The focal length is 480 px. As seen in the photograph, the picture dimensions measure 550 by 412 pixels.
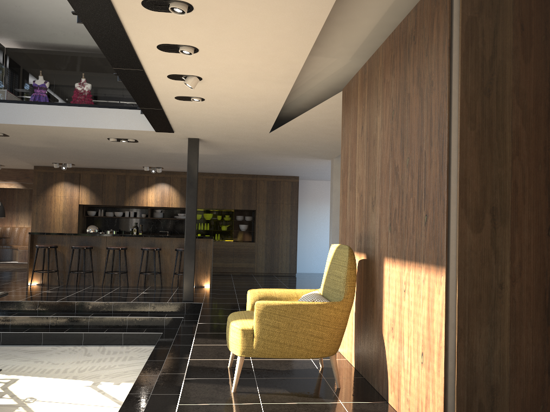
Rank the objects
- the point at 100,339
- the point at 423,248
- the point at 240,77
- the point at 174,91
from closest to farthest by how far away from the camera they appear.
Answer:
the point at 423,248 < the point at 240,77 < the point at 174,91 < the point at 100,339

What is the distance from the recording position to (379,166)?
3.76 metres

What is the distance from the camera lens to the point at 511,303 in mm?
2623

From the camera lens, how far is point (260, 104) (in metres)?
5.76

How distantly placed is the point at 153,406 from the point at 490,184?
289cm

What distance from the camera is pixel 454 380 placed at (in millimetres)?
2588

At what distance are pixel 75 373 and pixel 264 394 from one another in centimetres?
316

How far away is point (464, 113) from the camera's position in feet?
8.67

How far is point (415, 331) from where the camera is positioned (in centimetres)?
297

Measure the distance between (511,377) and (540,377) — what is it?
0.17m

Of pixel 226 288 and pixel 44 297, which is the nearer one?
pixel 44 297

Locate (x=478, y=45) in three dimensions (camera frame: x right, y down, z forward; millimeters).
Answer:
(1122, -885, 2671)

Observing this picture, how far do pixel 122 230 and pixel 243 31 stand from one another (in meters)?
10.6

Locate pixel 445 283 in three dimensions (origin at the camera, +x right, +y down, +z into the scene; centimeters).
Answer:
(92, 42, 260)

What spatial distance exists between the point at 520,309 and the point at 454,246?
19.8 inches

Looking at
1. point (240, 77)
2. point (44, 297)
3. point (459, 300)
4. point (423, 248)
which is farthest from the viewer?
point (44, 297)

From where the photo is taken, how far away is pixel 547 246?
266 centimetres

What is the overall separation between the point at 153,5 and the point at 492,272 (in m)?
2.71

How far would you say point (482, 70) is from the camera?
8.75 feet

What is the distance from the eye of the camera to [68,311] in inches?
295

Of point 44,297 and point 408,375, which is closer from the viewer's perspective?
point 408,375

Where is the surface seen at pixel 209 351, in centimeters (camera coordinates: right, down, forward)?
(-64, 142, 470)
